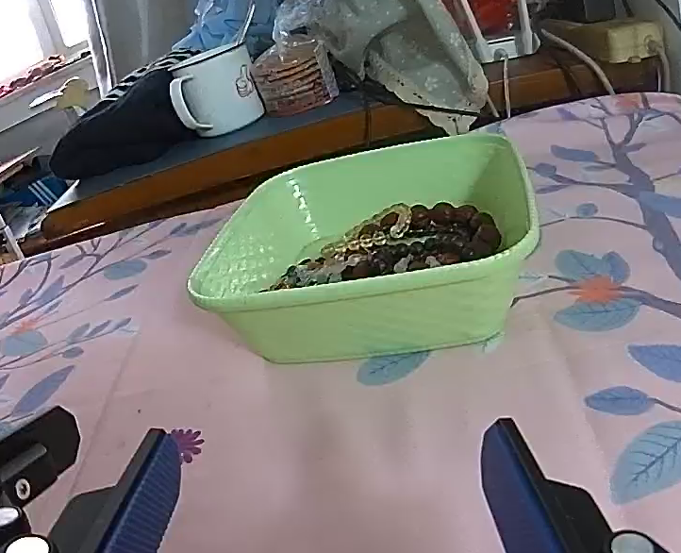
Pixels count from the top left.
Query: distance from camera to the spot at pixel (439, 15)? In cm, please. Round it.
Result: 46
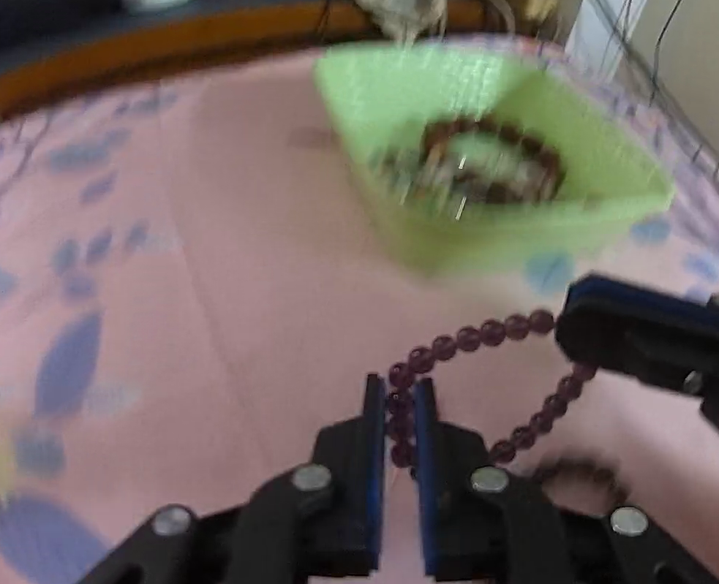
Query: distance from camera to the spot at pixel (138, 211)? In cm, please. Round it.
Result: 22
